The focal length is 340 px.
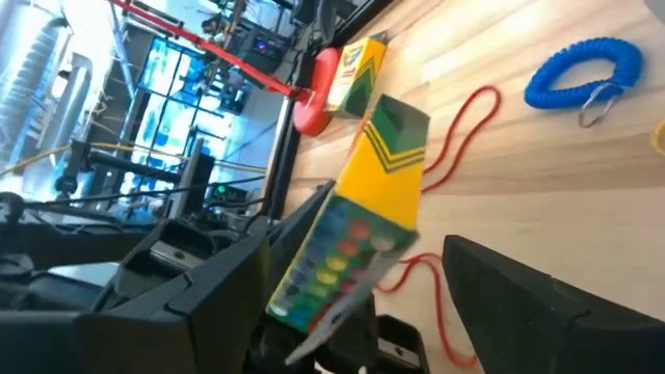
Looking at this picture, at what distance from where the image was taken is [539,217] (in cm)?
19.6

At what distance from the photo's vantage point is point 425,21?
36.0 centimetres

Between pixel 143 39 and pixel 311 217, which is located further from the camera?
pixel 143 39

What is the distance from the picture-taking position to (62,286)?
0.254 meters

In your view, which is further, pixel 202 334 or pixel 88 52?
pixel 88 52

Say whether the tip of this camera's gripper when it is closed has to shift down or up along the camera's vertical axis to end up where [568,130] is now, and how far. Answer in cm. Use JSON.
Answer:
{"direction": "up", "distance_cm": 5.3}

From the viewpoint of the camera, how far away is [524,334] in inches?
2.73

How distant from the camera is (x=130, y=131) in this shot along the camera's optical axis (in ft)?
12.968

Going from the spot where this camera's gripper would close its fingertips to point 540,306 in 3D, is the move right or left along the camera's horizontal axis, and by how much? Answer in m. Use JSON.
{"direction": "right", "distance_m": 0.030}

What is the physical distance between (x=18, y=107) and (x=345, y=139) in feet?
13.628

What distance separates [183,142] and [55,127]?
1.261m

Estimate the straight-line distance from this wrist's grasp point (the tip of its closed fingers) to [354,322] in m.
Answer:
0.081

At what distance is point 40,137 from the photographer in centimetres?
346.0

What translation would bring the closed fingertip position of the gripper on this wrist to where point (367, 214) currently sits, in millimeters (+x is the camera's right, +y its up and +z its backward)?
(0, 11, 11)

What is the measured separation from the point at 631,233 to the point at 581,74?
0.097m

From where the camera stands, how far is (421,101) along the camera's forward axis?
329 mm

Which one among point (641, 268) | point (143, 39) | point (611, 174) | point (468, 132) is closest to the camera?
point (641, 268)

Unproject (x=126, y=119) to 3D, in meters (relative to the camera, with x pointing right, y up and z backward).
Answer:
(-2.405, 0.813, -3.943)

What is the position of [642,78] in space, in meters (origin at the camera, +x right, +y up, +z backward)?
(0.158, 0.056, -0.169)

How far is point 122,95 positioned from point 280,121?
4087 millimetres

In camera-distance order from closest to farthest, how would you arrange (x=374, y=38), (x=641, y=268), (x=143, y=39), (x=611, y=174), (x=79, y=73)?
1. (x=641, y=268)
2. (x=611, y=174)
3. (x=374, y=38)
4. (x=79, y=73)
5. (x=143, y=39)

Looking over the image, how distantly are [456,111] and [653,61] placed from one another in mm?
127

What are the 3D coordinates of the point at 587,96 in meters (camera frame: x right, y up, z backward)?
(0.140, 0.050, -0.180)

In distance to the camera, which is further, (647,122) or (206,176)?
(206,176)

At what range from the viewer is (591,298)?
0.215 ft

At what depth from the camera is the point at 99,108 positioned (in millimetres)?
3858

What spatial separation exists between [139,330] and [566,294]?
7.6cm
